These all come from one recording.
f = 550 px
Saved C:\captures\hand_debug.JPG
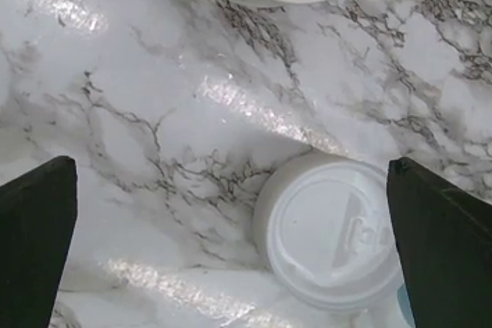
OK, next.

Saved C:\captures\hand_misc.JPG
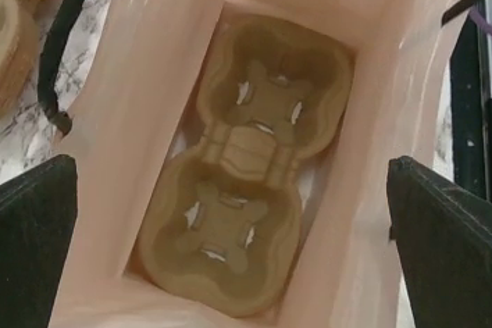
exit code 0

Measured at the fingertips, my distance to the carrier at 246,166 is 23.3 cm.
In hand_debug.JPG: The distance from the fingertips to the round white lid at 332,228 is 20.1 cm.
